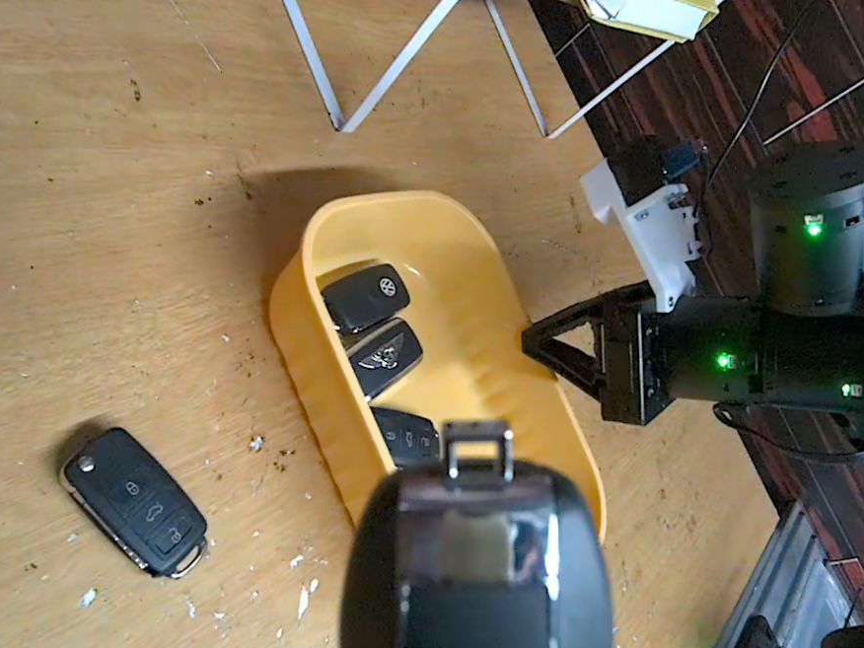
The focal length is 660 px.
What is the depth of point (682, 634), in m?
0.56
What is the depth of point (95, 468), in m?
0.29
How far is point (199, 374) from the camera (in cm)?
35.3
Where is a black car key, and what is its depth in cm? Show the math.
Pixel: (146, 514)
Opposite edges: (86, 446), (192, 566)
Size in the image = √((192 - 86)² + (566 - 446)²) = 160 px
Real size ≈ 6.9 cm
Distance = focal length · real size / size in the image = 660 · 6.9 / 160 = 28.5 cm
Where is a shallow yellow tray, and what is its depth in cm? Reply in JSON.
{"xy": [474, 378], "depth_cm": 47.9}
